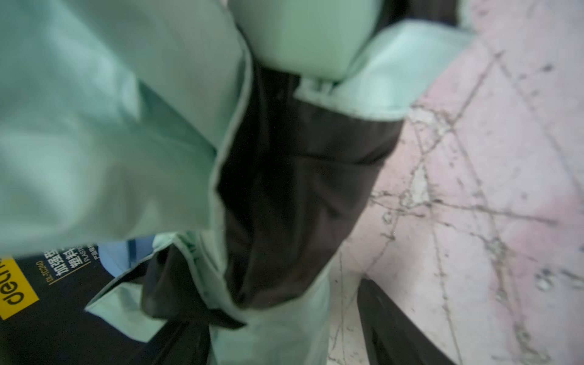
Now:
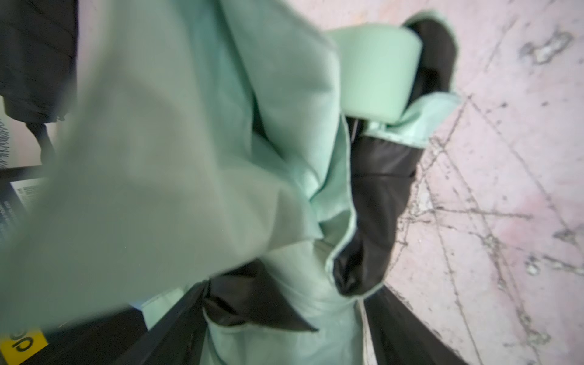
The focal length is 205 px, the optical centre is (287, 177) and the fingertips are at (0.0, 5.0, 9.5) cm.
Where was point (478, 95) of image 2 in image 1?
[512, 52]
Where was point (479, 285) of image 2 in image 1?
[474, 293]
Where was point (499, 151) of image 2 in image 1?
[528, 135]
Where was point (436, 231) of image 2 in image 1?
[430, 228]
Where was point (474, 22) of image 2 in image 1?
out of view
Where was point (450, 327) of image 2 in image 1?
[433, 331]
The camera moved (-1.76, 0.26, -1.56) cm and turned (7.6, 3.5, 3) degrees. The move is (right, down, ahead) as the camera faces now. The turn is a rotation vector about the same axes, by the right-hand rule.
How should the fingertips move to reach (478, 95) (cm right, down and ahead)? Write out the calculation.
In image 1: (512, 52)
Lens distortion: small
Without the rotation = (512, 52) rotated by (-7.6, -3.5, -3) degrees = (467, 83)
Disparity in y = 83 - 95 = -12 px
Pixels from centre = 83 - 177 = -94 px
Depth = (focal length * move down - pixels from centre * move ahead) / disparity = (205 * 0.26 - (-94) * (-1.56)) / (-12) = (53.3 - 146.64) / (-12) = -93.34 / (-12) = 7.8 cm
Right of the camera ≈ 7.3 cm
Down from the camera ≈ -2.9 cm
From the fingertips = (right, down, depth) - fingertips = (7.3, -2.9, 7.8) - (0.0, 5.0, 9.5) = (7.3, -7.9, -1.7) cm
Would closing now pinch that exact spot? no
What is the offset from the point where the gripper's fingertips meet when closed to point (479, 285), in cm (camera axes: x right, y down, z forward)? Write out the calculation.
In image 1: (474, 293)
Lens distortion: small
Without the rotation = (474, 293) rotated by (-7.6, -3.5, -3) degrees = (473, 314)
Disparity in y = 314 - 285 = 29 px
Pixels from centre = 314 - 177 = 137 px
Depth = (focal length * move down - pixels from centre * move ahead) / disparity = (205 * 0.26 - 137 * (-1.56)) / 29 = (53.3 - (-213.72)) / 29 = 267.02 / 29 = 9.2 cm
Right of the camera ≈ 8.6 cm
Down from the camera ≈ 4.6 cm
From the fingertips = (right, down, depth) - fingertips = (8.6, 4.6, 9.2) - (0.0, 5.0, 9.5) = (8.6, -0.4, -0.3) cm
Would closing now pinch that exact spot? no
